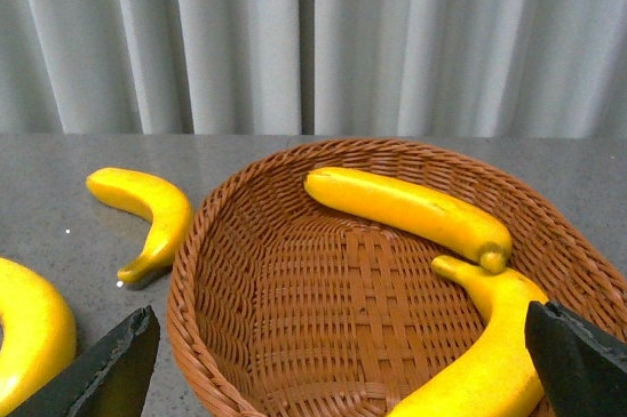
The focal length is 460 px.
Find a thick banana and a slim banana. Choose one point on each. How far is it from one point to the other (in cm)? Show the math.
Thick banana: at (421, 210), depth ≈ 36.3 cm
Slim banana: at (462, 414), depth ≈ 20.7 cm
Difference across the image ≈ 9.8 cm
Depth difference = 36.3 - 20.7 = 15.6 cm
Total distance = √(difference across the image² + depth difference²) = √(9.8² + 15.6²) = 18.4 cm
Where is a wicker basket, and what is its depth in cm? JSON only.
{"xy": [311, 315], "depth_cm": 31.3}
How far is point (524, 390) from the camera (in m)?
0.222
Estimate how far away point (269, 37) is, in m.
0.595
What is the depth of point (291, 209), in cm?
41.0
